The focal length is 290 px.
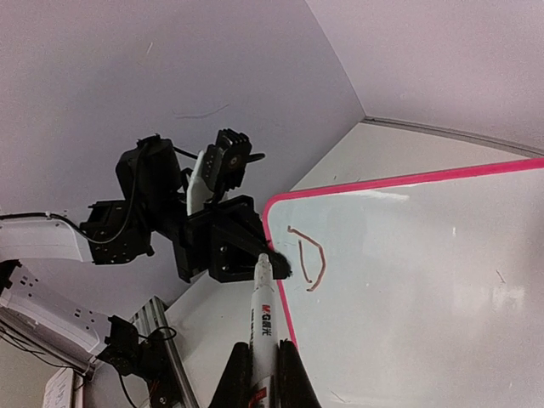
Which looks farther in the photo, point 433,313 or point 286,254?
point 286,254

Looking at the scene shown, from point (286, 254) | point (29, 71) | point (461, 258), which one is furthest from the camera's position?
point (29, 71)

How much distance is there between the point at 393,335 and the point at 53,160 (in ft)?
2.02

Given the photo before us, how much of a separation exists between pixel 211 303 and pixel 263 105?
0.45m

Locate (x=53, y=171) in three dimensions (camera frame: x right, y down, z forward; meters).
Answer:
(-0.422, -0.067, 0.477)

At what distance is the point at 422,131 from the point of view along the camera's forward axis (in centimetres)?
59.2

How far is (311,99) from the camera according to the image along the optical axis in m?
0.70

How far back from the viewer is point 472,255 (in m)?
0.15

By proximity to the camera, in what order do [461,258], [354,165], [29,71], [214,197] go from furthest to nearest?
[354,165] → [29,71] → [214,197] → [461,258]

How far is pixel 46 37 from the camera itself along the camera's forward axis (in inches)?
15.15

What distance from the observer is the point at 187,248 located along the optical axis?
263mm

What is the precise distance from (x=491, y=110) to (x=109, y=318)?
0.80m

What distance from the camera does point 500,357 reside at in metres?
0.14

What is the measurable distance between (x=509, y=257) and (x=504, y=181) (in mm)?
48

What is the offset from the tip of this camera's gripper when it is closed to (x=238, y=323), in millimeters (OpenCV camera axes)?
(-53, 168, 418)

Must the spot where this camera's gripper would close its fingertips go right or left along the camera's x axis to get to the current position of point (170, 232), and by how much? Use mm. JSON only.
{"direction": "left", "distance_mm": 92}

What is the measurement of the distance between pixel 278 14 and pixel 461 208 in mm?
634

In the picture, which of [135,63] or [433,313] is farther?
[135,63]

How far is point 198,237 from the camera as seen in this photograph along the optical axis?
0.26 m

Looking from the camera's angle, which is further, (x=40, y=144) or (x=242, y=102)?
(x=242, y=102)

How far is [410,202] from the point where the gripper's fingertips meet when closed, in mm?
120

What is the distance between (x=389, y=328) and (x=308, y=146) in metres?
0.59

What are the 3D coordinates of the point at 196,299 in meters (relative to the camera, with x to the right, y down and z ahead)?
(-0.154, 0.212, 0.623)

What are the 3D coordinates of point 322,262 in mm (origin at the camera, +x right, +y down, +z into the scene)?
(43, 43, 213)

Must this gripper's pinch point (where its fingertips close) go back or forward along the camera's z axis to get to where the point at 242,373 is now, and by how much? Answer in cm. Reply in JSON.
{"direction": "back", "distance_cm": 2.1}

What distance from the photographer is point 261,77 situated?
621mm

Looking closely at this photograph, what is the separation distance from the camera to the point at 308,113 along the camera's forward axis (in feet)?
2.31
